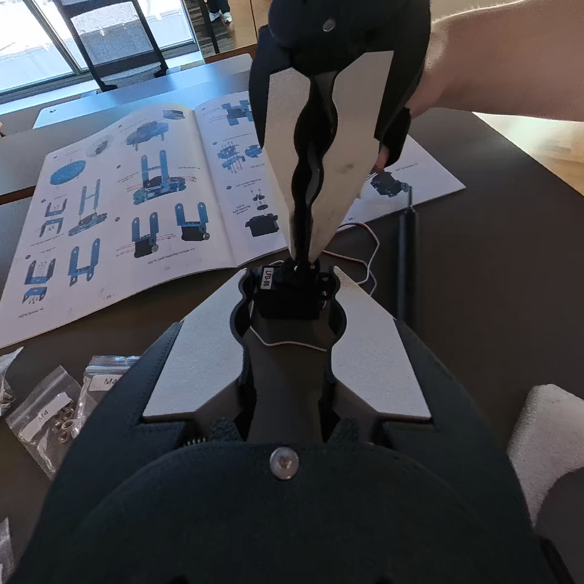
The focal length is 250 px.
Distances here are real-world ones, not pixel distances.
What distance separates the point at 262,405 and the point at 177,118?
350 mm

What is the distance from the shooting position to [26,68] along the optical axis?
226.5cm

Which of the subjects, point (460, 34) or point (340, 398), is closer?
point (340, 398)

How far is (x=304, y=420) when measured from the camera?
5.63 inches

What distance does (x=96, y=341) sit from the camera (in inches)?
7.24

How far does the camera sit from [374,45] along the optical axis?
0.114 meters

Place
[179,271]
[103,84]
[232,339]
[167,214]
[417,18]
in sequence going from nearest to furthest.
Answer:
[232,339], [417,18], [179,271], [167,214], [103,84]

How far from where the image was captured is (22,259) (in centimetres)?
23.5

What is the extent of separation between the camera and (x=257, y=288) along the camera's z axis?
5.75 inches

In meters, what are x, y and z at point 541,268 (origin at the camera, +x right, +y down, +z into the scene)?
(0.173, -0.016, 0.170)

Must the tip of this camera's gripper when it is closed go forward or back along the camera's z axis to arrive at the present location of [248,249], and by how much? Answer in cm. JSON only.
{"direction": "forward", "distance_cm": 5.4}

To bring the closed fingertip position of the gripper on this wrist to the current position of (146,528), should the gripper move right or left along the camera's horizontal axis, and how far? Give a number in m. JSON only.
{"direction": "left", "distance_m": 0.024}

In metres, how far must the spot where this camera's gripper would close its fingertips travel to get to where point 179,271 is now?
0.096

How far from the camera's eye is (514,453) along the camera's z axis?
4.59 inches

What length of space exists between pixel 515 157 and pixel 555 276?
5.09 inches

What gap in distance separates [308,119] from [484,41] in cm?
13.0

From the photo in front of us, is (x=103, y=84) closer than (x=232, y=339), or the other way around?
(x=232, y=339)

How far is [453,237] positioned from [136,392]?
22.0cm

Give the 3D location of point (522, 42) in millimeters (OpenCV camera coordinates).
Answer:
(141, -153, 150)

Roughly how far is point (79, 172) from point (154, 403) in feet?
1.170

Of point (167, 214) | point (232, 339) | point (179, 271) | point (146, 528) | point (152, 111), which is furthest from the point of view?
point (152, 111)

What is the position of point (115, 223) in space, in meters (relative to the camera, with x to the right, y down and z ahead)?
(-0.169, -0.065, 0.234)

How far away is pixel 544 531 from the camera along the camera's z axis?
11.0cm

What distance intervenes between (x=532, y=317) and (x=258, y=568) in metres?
0.198

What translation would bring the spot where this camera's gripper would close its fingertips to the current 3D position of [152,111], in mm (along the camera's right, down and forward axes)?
(-179, -218, 163)

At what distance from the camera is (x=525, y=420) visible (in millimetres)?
123

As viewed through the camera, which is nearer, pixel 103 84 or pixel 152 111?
pixel 152 111
